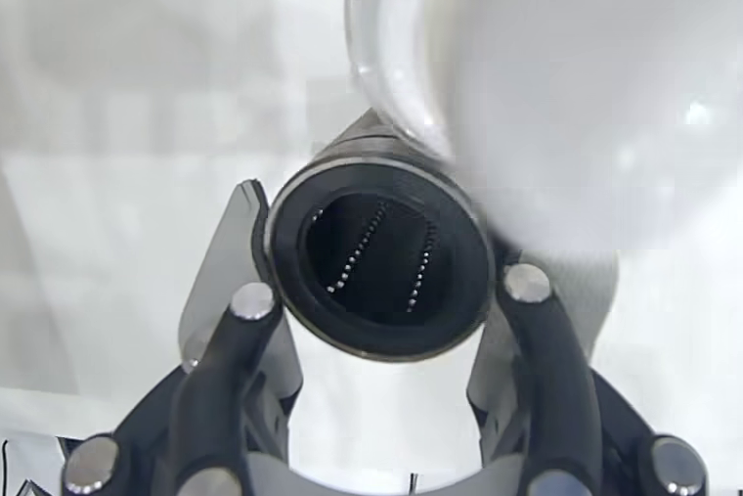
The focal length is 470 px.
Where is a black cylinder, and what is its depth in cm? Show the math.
Pixel: (346, 312)
Edge pixels: (306, 167), (456, 345)
Apparent span = √((456 - 306)² + (345 - 167)²) = 233 px
True span ≈ 4.9 cm
Distance from the camera = focal length · true span / apparent span = 470 · 4.9 / 233 = 9.9 cm
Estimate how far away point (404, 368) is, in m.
0.20
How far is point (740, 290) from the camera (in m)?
0.17
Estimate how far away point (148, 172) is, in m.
0.17
